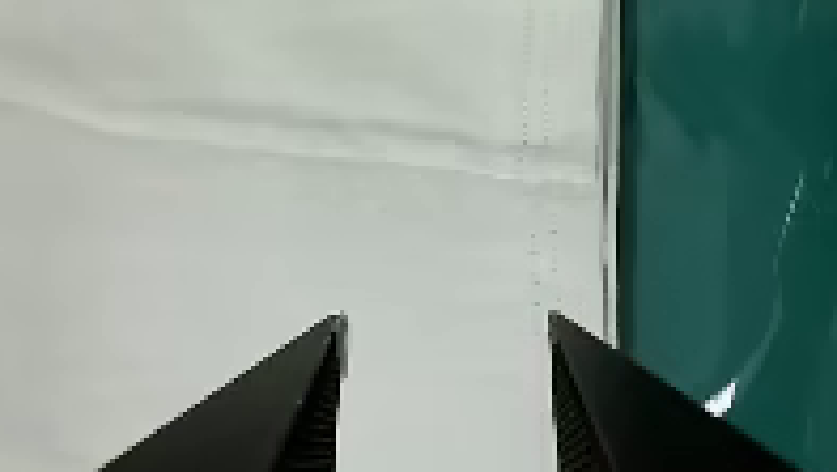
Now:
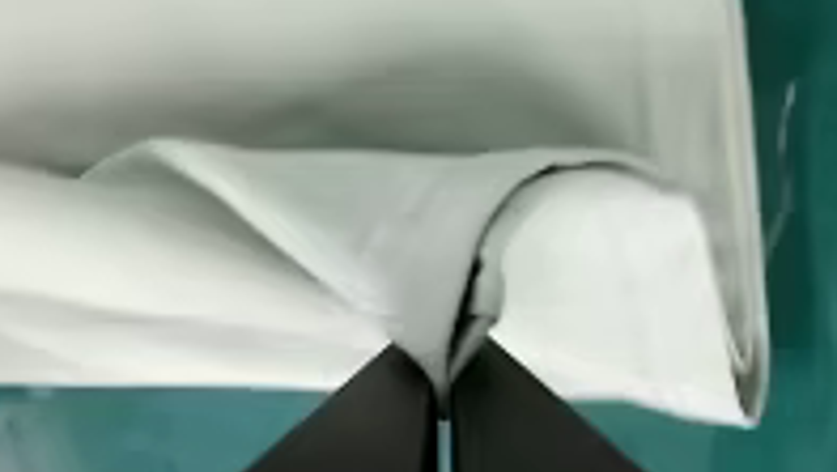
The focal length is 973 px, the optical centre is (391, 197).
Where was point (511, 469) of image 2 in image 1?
on the gripper
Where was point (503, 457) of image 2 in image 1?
on the gripper
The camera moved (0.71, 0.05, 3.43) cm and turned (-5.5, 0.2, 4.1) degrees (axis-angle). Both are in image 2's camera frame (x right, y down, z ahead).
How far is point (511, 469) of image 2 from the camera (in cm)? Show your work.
Same point in image 1: it moves with the camera, so can't triangulate
Depth by eye ≈ 11.5 cm
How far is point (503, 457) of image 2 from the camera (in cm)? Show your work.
Same point in image 1: it moves with the camera, so can't triangulate
Depth by eye ≈ 11.9 cm
